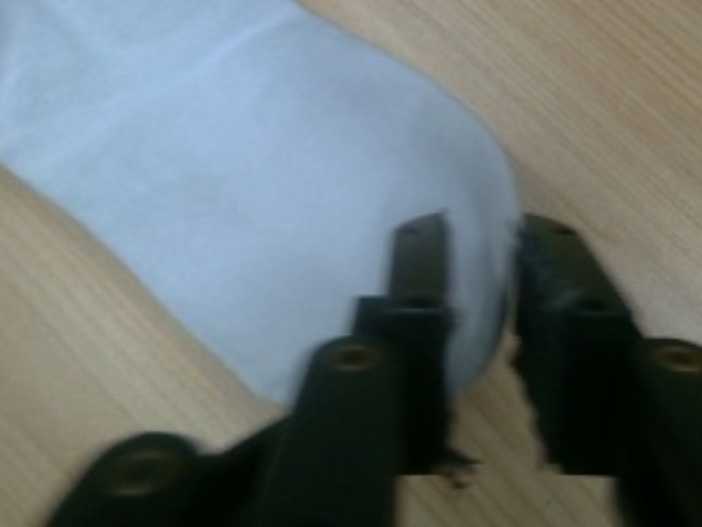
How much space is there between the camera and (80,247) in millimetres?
163

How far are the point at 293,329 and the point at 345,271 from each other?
18mm

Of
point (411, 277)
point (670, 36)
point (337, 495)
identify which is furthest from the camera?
point (670, 36)

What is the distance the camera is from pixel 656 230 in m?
0.15

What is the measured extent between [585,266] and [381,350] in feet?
0.11

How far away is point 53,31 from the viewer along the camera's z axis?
163 millimetres

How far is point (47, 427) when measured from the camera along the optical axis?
6.12 inches

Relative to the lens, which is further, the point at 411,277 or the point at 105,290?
the point at 105,290

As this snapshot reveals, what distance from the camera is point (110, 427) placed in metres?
0.15

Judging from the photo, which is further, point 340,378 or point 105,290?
point 105,290

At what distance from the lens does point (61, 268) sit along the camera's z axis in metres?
0.16

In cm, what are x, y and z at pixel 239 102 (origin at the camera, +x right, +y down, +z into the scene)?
(-2.9, -4.2, 15.7)

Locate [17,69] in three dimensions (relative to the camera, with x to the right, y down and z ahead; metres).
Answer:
(-0.083, -0.049, 0.158)

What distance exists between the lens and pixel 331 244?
143 mm

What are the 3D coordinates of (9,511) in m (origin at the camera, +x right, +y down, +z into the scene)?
(-0.080, 0.059, 0.153)

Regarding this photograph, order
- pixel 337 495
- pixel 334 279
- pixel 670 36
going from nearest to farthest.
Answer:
pixel 337 495 → pixel 334 279 → pixel 670 36

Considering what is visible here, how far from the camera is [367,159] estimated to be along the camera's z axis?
0.479 ft

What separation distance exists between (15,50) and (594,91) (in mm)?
154

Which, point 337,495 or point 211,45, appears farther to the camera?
point 211,45

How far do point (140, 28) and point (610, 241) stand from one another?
0.14 m

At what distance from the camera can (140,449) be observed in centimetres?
6.5

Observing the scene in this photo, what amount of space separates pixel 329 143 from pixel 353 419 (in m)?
0.10

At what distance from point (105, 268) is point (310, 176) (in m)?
0.06
